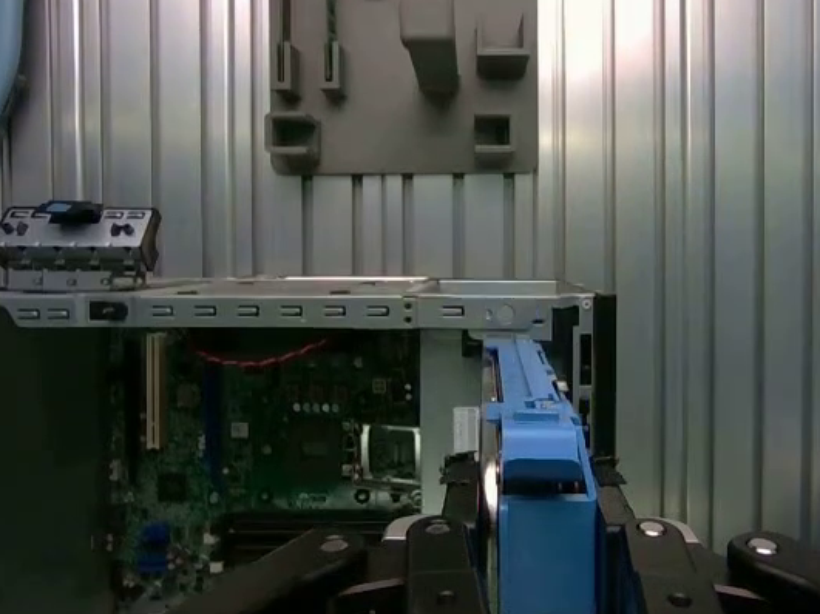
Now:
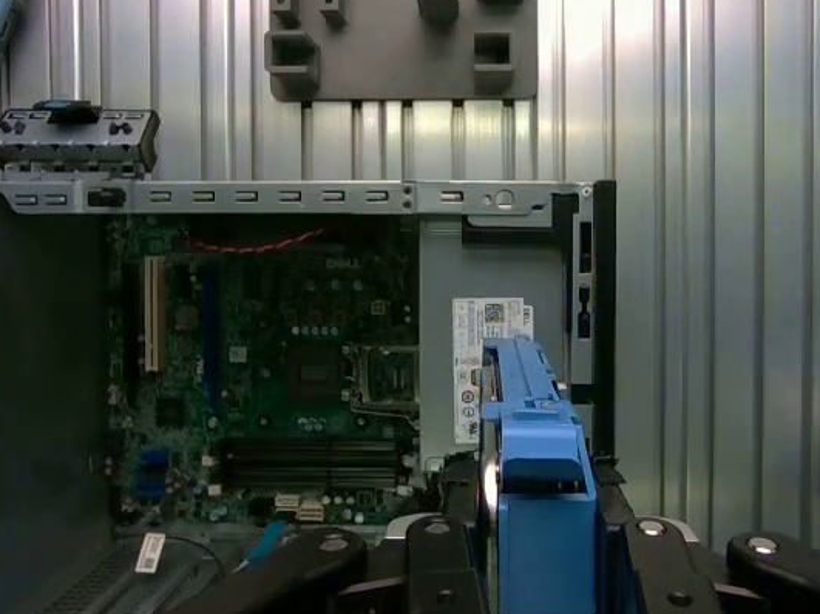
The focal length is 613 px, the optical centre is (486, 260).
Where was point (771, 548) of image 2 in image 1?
on the gripper
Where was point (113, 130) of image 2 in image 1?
[115, 231]
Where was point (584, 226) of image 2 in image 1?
[584, 338]
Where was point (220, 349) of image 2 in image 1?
[221, 425]
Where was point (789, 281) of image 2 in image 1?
[789, 353]
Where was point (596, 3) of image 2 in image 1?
[597, 77]
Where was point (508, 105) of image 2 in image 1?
[509, 178]
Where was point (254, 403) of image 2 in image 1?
[255, 478]
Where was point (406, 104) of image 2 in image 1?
[407, 177]
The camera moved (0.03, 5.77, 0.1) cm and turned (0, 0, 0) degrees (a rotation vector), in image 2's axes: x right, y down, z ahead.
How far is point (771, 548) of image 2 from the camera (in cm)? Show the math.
Same point in image 1: it moves with the camera, so can't triangulate
Depth by eye: about 10.4 cm
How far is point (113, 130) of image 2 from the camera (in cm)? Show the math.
Same point in image 1: (115, 231)
Lens distortion: small
With the camera's turn undone = (115, 231) rotated by (0, 0, 0) degrees = (115, 231)
Parallax in y = 231 - 130 = 101 px
Pixels from centre = 231 - 260 = -29 px
Depth = (focal length * move down - pixels from centre * move ahead) / parallax = (613 * 5.77 - (-29) * 0.1) / 101 = (3537.01 - (-2.9)) / 101 = 3539.91 / 101 = 35.0 cm
